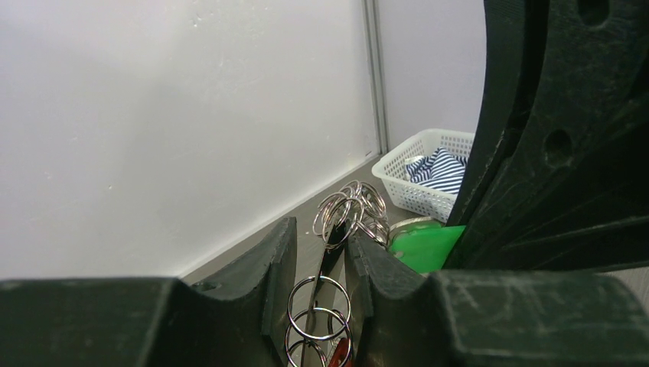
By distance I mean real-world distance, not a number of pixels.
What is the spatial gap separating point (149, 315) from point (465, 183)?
0.366ft

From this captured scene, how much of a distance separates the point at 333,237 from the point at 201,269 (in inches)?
26.06

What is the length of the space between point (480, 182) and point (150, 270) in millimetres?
736

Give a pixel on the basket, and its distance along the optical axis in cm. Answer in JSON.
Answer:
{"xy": [413, 200], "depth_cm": 70.0}

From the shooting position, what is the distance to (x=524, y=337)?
0.030 metres

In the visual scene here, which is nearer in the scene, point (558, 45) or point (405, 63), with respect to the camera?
point (558, 45)

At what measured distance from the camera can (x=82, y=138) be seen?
0.551 m

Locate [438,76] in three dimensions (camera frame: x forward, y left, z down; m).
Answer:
(0.810, -0.280, -0.270)

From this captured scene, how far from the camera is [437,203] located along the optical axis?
2.142 feet

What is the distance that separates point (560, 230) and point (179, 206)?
0.701 metres

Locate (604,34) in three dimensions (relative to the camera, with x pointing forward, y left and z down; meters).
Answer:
(0.064, -0.055, -0.029)

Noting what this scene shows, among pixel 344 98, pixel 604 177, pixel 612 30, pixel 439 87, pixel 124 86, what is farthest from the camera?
pixel 344 98

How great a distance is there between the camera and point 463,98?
2.584ft

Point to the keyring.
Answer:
[318, 299]

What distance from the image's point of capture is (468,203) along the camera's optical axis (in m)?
0.117

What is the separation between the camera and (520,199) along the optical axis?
96 mm

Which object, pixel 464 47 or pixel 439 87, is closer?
pixel 464 47

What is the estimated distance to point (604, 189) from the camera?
100 mm

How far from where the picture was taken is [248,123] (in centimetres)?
73.8
